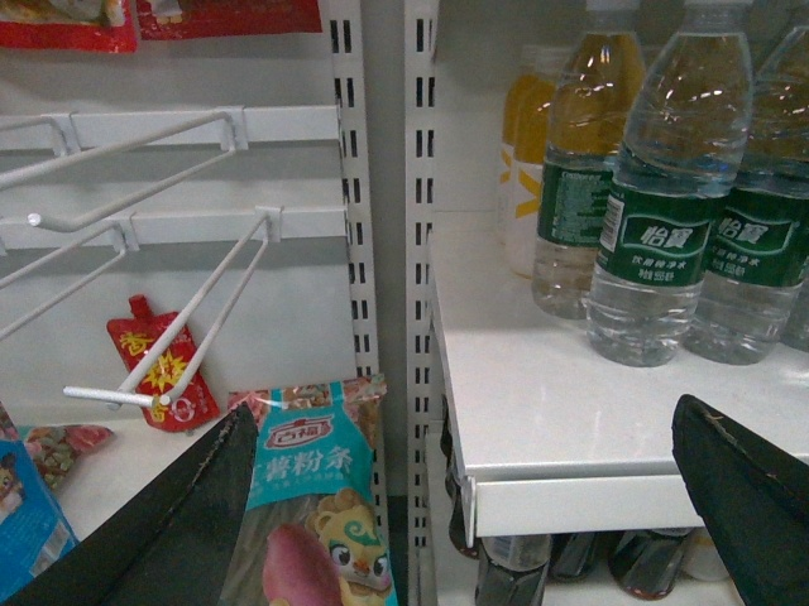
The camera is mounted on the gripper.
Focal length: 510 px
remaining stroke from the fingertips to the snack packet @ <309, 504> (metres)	0.246
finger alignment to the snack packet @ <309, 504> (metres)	0.109 to the left, 0.325 down
